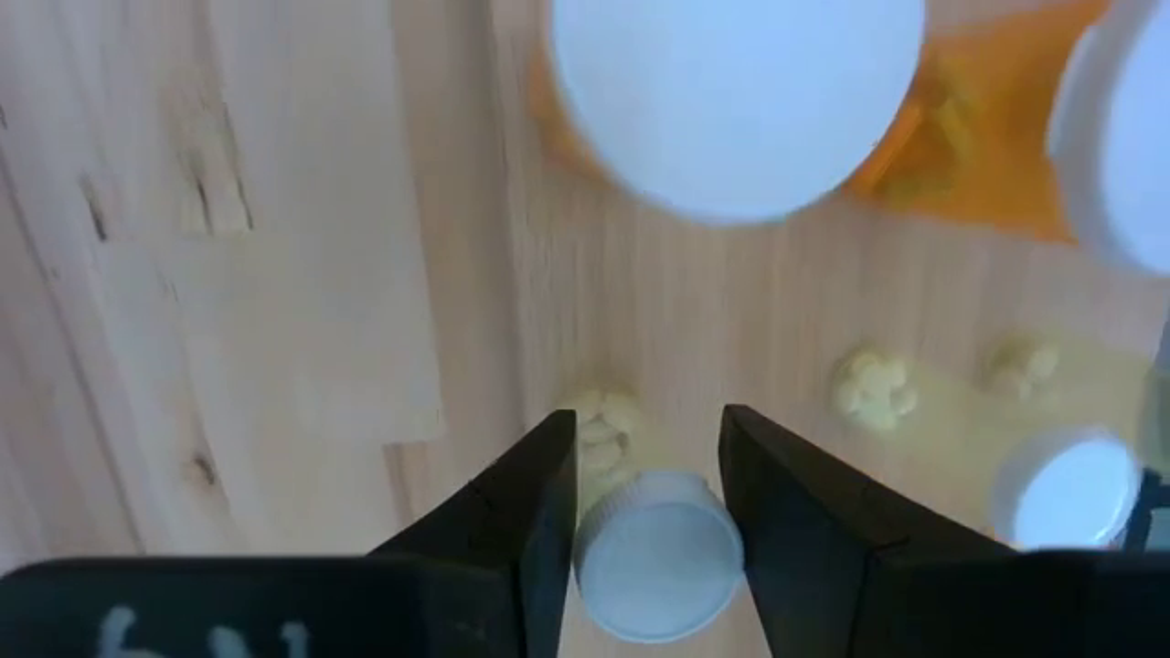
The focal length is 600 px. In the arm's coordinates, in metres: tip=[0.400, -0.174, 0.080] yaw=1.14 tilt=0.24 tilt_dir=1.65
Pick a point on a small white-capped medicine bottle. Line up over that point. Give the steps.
Small white-capped medicine bottle: pixel (659, 558)
Where the gripper would land: (650, 433)
Offset right in the image ≈ -0.006 m
Offset up in the image ≈ -0.008 m
Image right, in the arm's axes = (cos(yaw), sin(yaw)) = (cos(1.14), sin(1.14)) = (0.418, 0.909)
Image up, in the arm's axes = (-sin(yaw), cos(yaw)) = (-0.909, 0.418)
Move = offset right · image right + offset up · image up = -0.006 · (0.418, 0.909) + (-0.008) · (-0.909, 0.418) = (0.005, -0.009) m
Goal = tip + move = (0.400, -0.174) + (0.005, -0.009) = (0.405, -0.183) m
Distance to move = √(0.005² + (-0.009)²) = 0.010 m
Lined up before the move (within 0.02 m)? 0.010 < 0.02, so yes
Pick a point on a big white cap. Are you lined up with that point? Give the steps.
Big white cap: pixel (730, 83)
Where the gripper would land: (650, 433)
Offset right in the image ≈ -0.001 m
Offset up in the image ≈ 0.056 m
Image right, in the arm's axes = (cos(yaw), sin(yaw)) = (cos(1.14), sin(1.14)) = (0.418, 0.909)
Image up, in the arm's axes = (-sin(yaw), cos(yaw)) = (-0.909, 0.418)
Move = offset right · image right + offset up · image up = -0.001 · (0.418, 0.909) + 0.056 · (-0.909, 0.418) = (-0.051, 0.022) m
Goal = tip + move = (0.400, -0.174) + (-0.051, 0.022) = (0.349, -0.152) m
Distance to move = √((-0.051)² + 0.022²) = 0.056 m
Lined up (within 0.02 m)? 0.056 ≥ 0.02, so no
